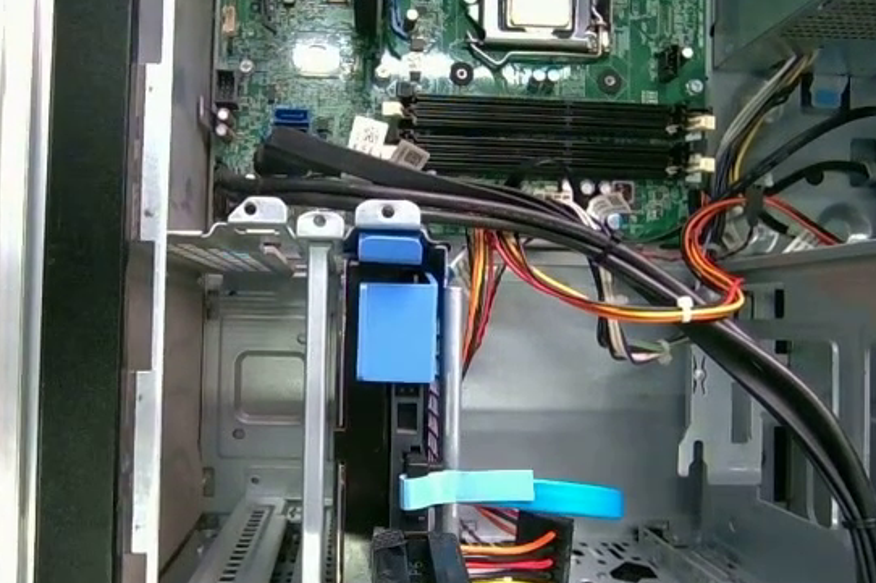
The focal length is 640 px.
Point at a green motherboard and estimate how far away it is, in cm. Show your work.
Pixel: (293, 50)
Edge pixels: (219, 40), (705, 40)
Size in pixels = 705 − 219 = 486 px
Physical size ≈ 24.4 cm
Depth = focal length × physical size / size in pixels = 640 × 24.4 / 486 = 32.1 cm
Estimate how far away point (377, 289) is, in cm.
16.8
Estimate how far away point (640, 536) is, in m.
0.32
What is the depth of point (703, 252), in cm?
29.5
